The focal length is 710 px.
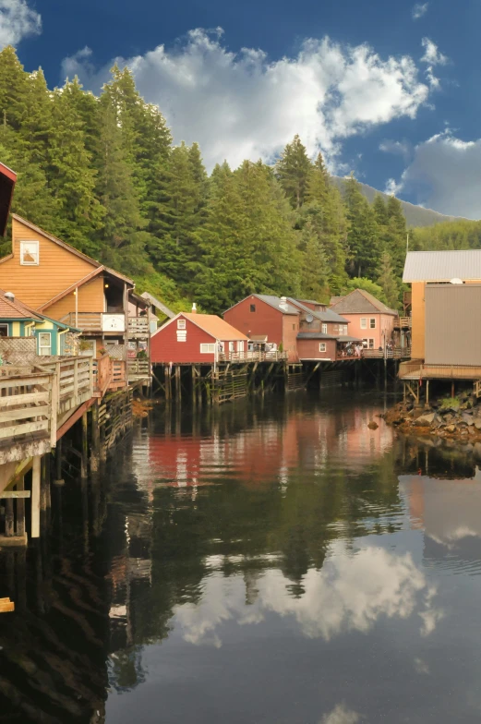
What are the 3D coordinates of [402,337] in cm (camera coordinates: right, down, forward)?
(1807, -274, 7900)

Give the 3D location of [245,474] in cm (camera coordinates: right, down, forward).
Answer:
(19, 460, 2894)

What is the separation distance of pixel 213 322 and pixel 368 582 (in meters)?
46.4

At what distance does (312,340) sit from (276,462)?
41.5 meters

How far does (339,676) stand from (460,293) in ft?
109

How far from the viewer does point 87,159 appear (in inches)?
2249

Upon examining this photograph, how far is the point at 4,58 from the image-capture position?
58.9 metres

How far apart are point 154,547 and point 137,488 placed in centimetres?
698

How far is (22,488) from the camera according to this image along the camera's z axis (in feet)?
58.2

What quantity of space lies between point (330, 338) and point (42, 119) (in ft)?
112

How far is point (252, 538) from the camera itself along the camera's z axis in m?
20.0

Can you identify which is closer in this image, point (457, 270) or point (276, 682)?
point (276, 682)

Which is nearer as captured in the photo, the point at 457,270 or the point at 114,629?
the point at 114,629

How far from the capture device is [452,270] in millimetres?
50938

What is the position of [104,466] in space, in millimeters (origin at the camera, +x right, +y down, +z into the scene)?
(-5513, 4257, 28688)

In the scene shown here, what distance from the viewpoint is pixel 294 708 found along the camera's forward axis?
11.5 m

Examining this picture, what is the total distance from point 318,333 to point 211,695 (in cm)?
6230

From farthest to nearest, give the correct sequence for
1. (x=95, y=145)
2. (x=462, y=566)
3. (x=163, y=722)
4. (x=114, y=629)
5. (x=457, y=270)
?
1. (x=95, y=145)
2. (x=457, y=270)
3. (x=462, y=566)
4. (x=114, y=629)
5. (x=163, y=722)

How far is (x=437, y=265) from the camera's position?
2039 inches

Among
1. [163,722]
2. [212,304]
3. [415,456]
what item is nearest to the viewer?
[163,722]

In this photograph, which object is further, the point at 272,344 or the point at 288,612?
the point at 272,344

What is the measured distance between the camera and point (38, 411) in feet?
36.6

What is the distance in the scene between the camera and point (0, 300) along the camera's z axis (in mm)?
24531
